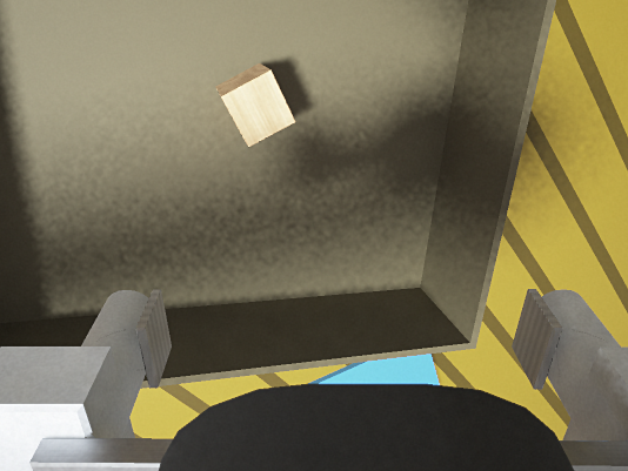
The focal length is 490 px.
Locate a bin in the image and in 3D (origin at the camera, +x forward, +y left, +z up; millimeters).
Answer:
(161, 181), at (284, 90, 32)

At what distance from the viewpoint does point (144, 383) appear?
0.848 feet

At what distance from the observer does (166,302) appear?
31.8cm

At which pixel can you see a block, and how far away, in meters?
(255, 103), 0.244 meters

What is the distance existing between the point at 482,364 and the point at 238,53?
1.062 ft

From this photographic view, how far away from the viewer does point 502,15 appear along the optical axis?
0.855 feet

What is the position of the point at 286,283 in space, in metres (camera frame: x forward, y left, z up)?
(0.337, 0.019, -0.033)

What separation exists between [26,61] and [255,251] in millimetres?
167

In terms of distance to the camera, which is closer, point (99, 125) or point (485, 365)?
point (99, 125)

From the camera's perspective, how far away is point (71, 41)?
0.795 feet

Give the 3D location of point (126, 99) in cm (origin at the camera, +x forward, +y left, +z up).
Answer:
(26.1, 10.3, 7.5)

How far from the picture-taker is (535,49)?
0.785 ft

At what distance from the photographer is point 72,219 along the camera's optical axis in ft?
0.92

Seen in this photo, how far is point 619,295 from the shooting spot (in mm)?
435

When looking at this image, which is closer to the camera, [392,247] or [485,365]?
[392,247]

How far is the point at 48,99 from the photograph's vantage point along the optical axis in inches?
9.86

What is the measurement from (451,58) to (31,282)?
0.29m

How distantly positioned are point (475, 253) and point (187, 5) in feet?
0.71
